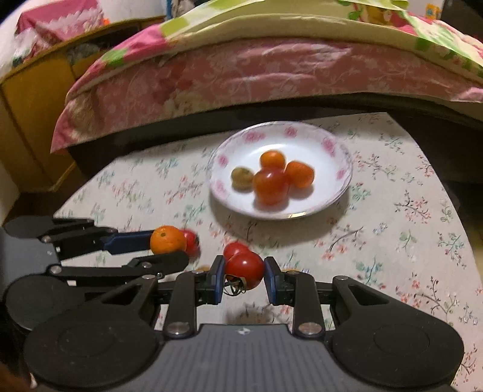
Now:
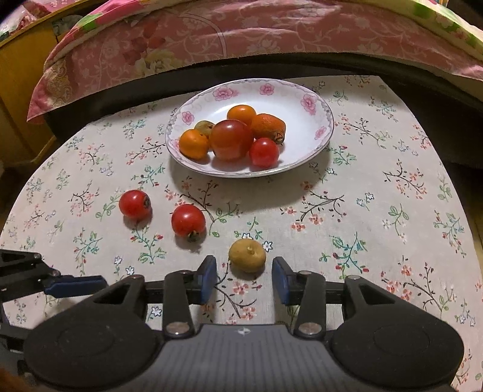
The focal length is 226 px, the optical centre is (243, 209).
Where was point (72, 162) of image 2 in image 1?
[106, 198]
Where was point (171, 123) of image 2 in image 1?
[210, 166]
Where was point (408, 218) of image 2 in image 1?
[416, 241]
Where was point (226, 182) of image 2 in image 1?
[266, 222]
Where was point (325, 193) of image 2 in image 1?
[348, 226]
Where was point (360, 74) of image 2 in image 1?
[370, 112]
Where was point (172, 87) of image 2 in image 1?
[201, 128]
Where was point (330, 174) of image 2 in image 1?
[351, 209]
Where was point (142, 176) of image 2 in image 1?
[184, 215]
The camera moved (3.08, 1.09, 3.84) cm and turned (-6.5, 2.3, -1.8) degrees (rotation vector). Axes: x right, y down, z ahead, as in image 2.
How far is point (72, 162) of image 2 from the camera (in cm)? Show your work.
Same point in image 1: (106, 198)
Lens distortion: too large to triangulate
Depth: about 28.3 cm
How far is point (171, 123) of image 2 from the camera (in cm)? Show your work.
Same point in image 1: (210, 166)
Lens distortion: too large to triangulate
Depth: about 23.5 cm
